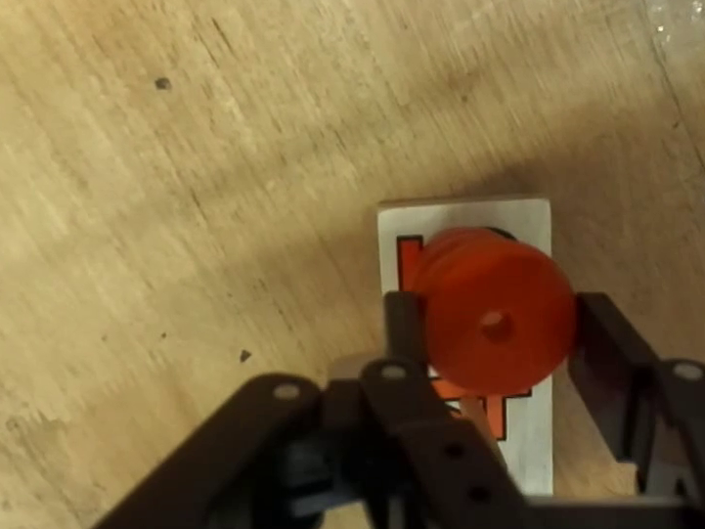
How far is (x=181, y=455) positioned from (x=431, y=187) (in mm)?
144

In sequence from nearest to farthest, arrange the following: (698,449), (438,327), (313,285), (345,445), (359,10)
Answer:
(698,449), (345,445), (438,327), (359,10), (313,285)

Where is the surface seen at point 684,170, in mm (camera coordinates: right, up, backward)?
(106, 30, -225)

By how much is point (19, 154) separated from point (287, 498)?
0.163 m

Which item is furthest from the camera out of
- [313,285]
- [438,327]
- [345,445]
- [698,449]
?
[313,285]

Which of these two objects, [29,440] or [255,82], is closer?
[255,82]

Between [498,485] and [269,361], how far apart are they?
0.528 ft

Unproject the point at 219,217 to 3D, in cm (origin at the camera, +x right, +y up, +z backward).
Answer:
(-4.3, 1.5, -23.2)

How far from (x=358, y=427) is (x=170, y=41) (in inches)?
5.84

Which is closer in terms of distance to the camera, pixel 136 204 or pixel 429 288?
pixel 429 288

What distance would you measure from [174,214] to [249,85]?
0.158 ft

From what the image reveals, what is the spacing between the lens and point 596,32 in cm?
21.5

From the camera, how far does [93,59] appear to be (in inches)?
8.66

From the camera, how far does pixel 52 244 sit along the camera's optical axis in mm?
236

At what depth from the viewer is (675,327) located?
0.784 feet

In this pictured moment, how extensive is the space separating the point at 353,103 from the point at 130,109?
0.228 ft

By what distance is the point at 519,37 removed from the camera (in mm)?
216

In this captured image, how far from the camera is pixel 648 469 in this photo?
0.124 m

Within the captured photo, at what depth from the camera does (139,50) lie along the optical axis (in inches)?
8.61

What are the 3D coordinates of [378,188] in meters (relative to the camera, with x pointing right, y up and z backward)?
(0.008, 0.025, -0.229)

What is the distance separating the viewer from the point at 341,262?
0.235m

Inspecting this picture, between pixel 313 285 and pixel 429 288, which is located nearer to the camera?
pixel 429 288

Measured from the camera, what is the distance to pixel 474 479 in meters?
0.092
